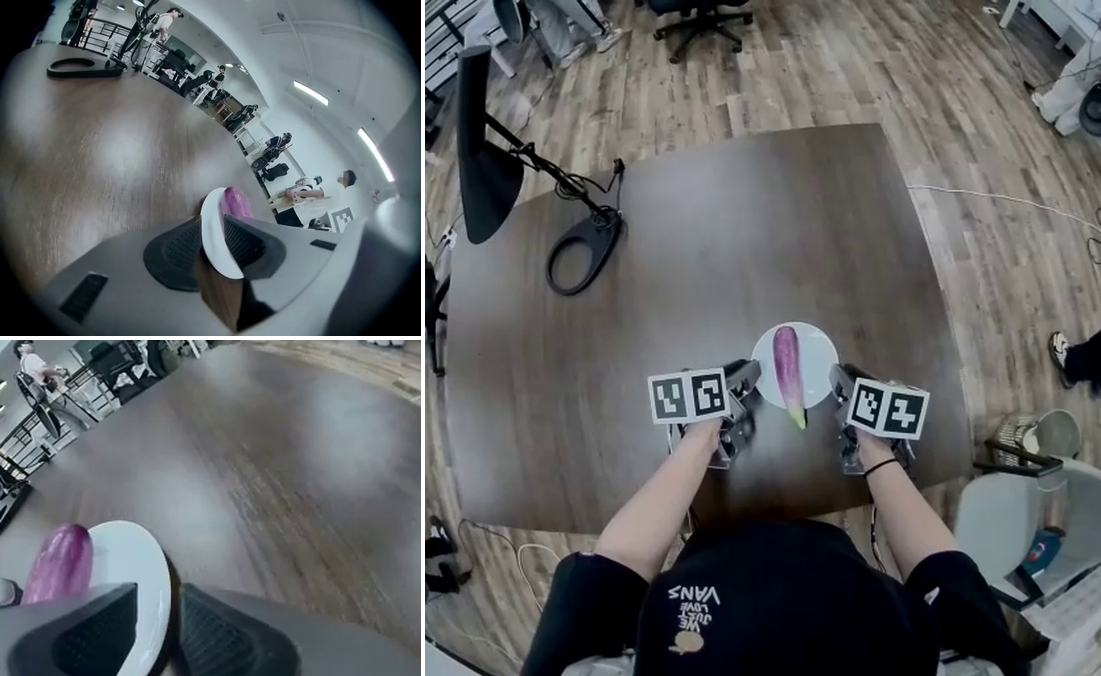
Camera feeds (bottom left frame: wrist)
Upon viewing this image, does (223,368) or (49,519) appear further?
(223,368)

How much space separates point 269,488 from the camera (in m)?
0.151

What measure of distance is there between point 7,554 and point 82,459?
0.233 meters

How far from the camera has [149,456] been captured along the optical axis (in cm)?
24.7

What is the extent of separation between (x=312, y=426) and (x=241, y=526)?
109 millimetres

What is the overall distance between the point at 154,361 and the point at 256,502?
6.451 feet

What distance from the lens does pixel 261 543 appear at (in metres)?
0.128

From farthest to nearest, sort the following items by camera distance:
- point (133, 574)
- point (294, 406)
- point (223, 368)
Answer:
point (223, 368) > point (294, 406) > point (133, 574)

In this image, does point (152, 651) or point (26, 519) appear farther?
point (26, 519)

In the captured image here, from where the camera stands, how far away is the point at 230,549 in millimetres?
133

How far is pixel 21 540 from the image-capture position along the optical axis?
10.06 inches

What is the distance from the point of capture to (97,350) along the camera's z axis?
1915 millimetres

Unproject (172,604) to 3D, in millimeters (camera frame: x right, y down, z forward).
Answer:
(-22, 62, 126)

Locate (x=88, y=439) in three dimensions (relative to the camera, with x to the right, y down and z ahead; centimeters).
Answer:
(-28.9, -16.6, 41.9)

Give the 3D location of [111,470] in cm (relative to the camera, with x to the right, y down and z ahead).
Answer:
(-14.0, -5.3, 26.7)

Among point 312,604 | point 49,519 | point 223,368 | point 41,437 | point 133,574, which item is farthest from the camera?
point 41,437

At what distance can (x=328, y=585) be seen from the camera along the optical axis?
0.329ft

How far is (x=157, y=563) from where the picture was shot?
141mm

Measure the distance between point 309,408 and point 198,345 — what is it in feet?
11.605

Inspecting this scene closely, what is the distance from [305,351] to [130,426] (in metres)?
2.244

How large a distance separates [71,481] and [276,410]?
337mm

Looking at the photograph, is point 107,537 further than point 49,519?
No

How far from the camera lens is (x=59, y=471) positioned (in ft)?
1.219
